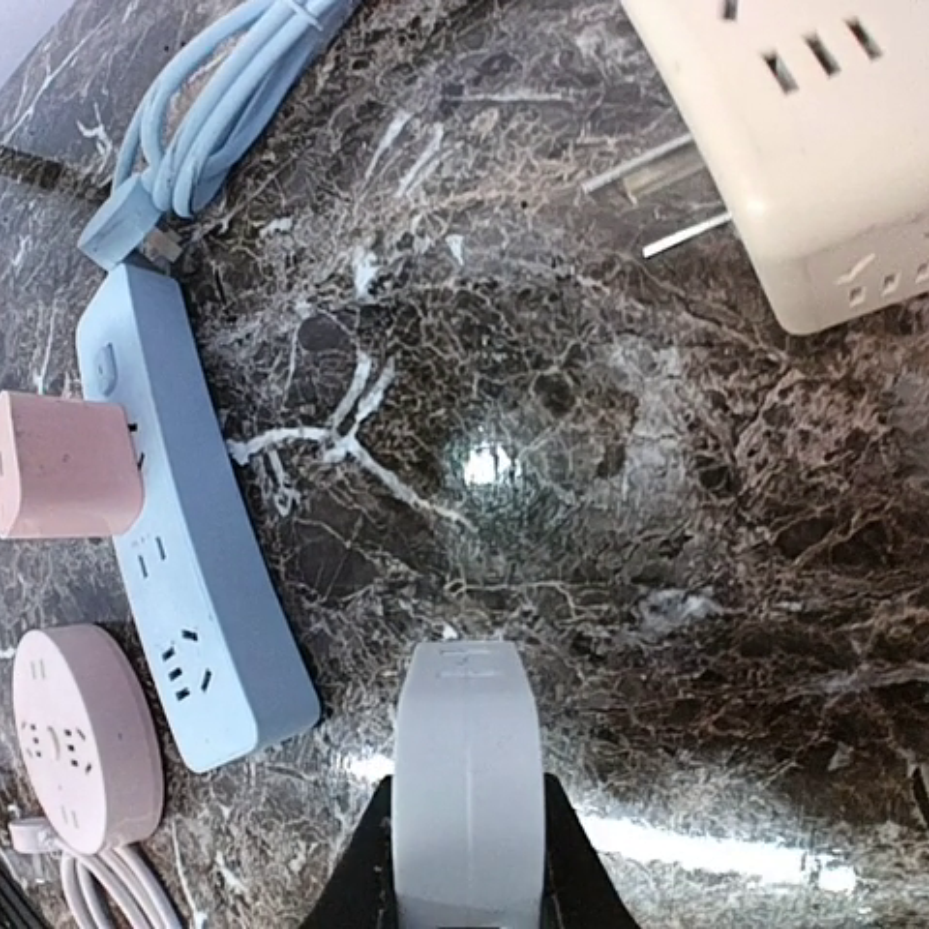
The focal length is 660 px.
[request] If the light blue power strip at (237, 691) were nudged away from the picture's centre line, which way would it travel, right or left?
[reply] left
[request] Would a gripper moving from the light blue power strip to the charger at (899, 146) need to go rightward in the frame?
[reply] yes
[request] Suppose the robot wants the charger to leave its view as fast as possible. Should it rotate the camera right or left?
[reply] left
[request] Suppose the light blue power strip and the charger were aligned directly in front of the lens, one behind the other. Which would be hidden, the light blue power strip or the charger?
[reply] the light blue power strip
